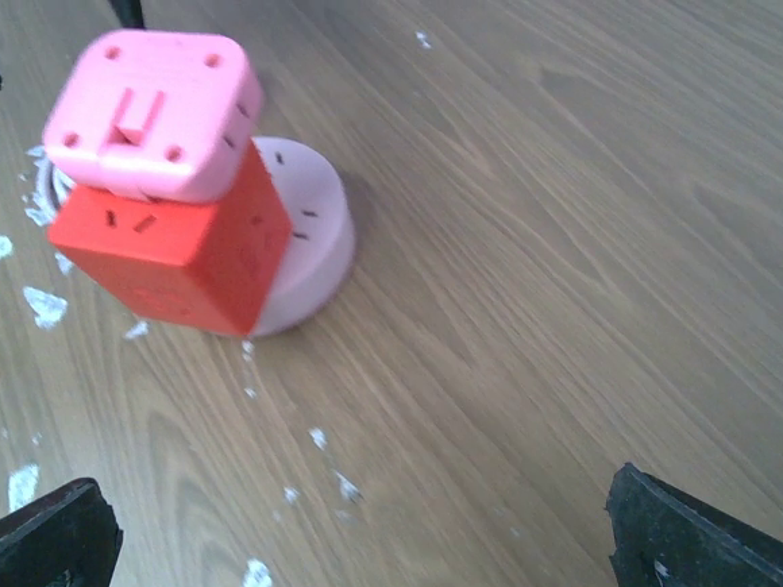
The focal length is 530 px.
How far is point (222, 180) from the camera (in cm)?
17.0
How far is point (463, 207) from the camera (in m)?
0.267
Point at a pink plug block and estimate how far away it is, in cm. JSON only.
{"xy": [151, 120], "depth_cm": 16.9}
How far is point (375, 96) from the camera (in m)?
0.314
